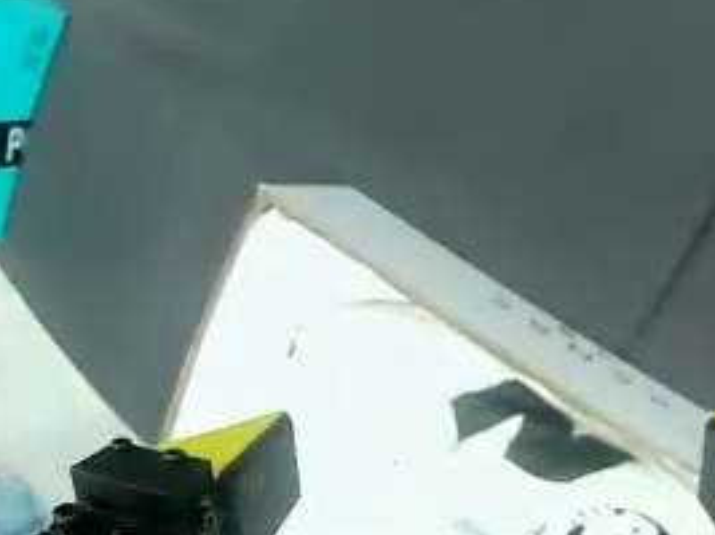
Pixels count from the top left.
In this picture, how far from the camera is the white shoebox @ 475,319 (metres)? Looks like 0.272 metres.
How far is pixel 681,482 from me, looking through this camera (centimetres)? 21.8 centimetres from the camera.
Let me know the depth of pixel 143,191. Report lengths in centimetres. Maybe 47.8 centimetres.
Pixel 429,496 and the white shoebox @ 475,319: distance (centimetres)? About 9.6 centimetres apart.
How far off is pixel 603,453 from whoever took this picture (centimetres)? Approximately 26.4 centimetres.
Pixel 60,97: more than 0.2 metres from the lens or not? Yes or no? Yes
